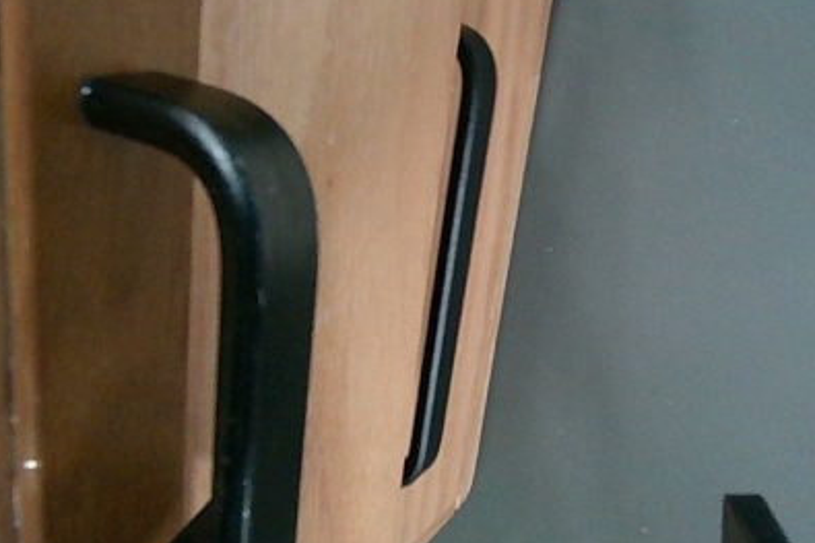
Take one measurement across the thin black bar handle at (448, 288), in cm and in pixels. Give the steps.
Physical span ≈ 15.6 cm
Endpoints: (426, 470), (481, 35)
Span in pixels = sqrt((481 - 426)^2 + (470 - 35)^2) = 438 px
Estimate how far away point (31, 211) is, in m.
0.111
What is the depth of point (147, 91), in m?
0.111
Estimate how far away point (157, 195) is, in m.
0.133
